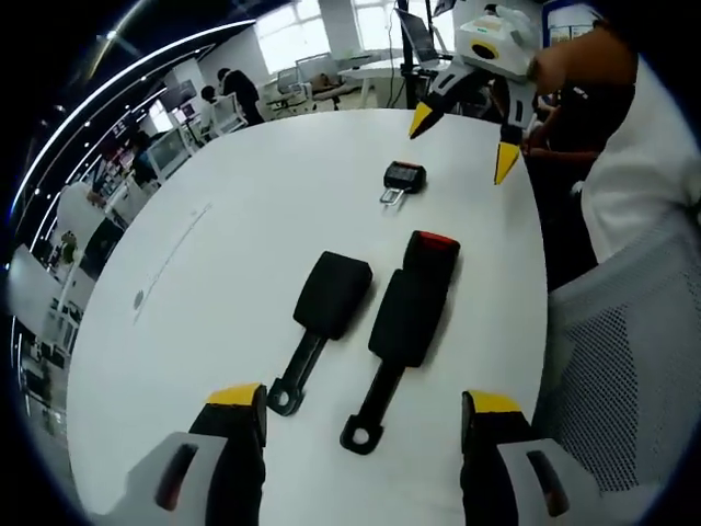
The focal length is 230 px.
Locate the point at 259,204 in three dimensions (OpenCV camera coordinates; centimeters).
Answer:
(-15.7, -11.5, 32.3)

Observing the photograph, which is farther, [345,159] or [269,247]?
[345,159]

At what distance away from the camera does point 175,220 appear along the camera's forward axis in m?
0.367

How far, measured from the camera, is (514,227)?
0.766ft

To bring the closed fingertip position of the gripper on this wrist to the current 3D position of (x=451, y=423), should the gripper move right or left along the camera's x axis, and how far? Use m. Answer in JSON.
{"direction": "right", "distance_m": 0.070}

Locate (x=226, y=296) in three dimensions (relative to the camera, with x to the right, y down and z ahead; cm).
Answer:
(-15.9, 2.2, 24.3)

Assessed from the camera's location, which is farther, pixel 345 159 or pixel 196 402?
pixel 345 159

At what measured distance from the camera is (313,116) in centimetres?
52.0

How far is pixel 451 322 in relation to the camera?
0.629 ft

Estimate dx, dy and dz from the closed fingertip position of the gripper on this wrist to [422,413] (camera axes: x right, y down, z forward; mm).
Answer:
(46, 49, 41)

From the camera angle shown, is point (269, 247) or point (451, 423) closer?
point (451, 423)

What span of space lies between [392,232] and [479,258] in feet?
0.325

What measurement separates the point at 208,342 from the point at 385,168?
334 millimetres

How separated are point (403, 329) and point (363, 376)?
53 millimetres

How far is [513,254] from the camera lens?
21.5 centimetres

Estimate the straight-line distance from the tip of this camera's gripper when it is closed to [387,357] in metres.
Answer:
0.057

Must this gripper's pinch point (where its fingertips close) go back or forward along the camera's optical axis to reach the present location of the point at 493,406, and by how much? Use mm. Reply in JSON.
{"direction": "back", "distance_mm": 37}

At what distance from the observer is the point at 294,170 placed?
1.179ft

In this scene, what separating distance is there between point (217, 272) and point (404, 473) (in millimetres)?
307

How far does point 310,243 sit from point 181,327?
0.204m

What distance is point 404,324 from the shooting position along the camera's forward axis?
17.3 centimetres

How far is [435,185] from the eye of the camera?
0.286 m

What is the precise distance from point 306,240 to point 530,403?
0.957ft

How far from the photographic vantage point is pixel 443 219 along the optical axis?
0.253m

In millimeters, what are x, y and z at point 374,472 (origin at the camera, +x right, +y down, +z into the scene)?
(11, 154, 135)

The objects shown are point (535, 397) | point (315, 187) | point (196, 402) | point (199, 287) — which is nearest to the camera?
point (535, 397)

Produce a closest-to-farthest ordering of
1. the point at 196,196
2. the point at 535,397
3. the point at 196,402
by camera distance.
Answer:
the point at 535,397 < the point at 196,402 < the point at 196,196
